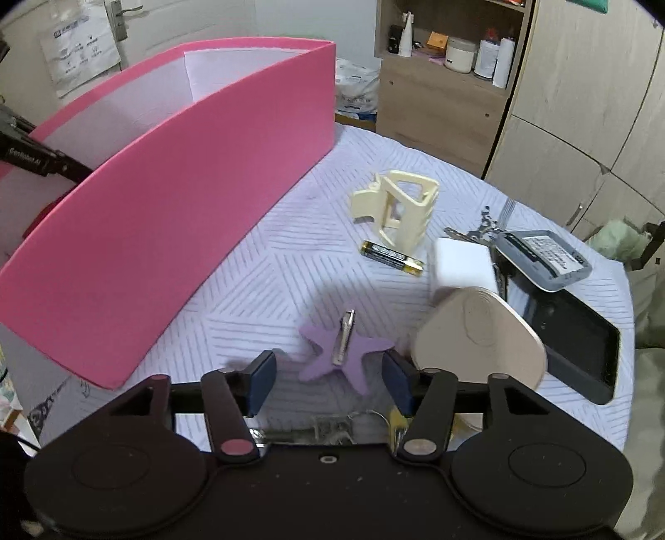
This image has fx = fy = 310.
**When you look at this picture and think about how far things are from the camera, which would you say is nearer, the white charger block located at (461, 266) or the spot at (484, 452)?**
the spot at (484, 452)

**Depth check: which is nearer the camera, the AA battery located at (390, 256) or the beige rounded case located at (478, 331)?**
the beige rounded case

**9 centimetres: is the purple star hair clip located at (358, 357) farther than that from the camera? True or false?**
true

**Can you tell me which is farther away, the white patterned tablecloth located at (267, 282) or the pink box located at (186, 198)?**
the white patterned tablecloth

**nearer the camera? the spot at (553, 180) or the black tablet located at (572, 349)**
the black tablet located at (572, 349)

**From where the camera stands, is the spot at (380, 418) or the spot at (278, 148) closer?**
the spot at (380, 418)

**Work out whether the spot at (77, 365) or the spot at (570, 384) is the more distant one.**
the spot at (570, 384)

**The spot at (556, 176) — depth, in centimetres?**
about 77.0 centimetres

